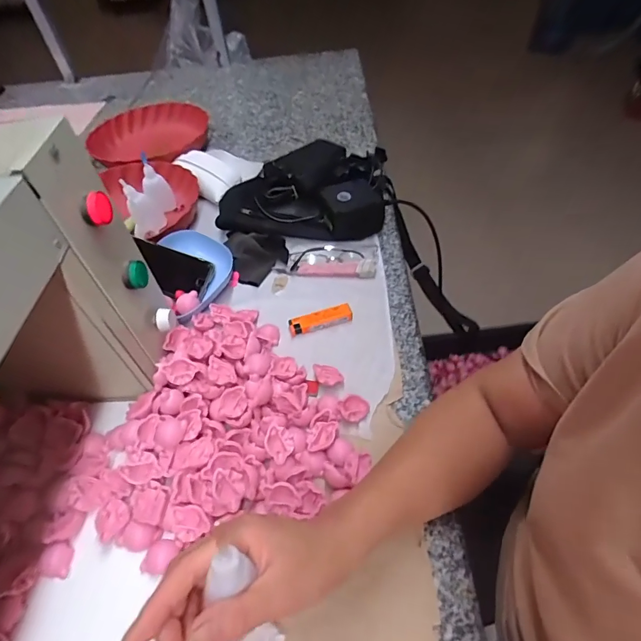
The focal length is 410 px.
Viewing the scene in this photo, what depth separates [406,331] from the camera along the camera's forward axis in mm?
515

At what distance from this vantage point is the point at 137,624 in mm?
227

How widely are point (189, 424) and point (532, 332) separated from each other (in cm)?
33.2

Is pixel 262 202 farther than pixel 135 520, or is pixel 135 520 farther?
pixel 262 202

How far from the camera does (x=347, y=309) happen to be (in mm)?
531

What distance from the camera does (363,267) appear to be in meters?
0.570

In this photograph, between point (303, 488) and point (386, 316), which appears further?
point (386, 316)

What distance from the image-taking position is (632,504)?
9.49 inches

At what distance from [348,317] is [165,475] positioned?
272mm

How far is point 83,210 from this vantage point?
1.128 feet

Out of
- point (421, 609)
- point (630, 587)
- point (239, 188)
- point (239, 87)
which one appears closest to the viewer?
point (630, 587)

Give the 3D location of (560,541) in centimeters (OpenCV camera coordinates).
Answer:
(17.0, 15.6, 29.2)

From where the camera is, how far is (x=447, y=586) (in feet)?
1.125

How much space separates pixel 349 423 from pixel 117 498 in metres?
0.233

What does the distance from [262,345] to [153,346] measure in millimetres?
123

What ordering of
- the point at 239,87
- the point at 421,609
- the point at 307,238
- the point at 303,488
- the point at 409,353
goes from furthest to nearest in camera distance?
the point at 239,87 > the point at 307,238 > the point at 409,353 > the point at 303,488 > the point at 421,609

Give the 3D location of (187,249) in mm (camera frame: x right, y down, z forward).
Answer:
(-190, -102, 591)

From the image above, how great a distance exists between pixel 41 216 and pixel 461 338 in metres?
1.136

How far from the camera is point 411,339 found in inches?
19.85

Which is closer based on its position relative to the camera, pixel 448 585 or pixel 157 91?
pixel 448 585

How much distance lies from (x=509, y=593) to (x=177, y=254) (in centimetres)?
54.5

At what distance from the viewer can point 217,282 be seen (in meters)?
0.575

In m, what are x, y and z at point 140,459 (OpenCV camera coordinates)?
(-0.170, 0.131, 0.389)
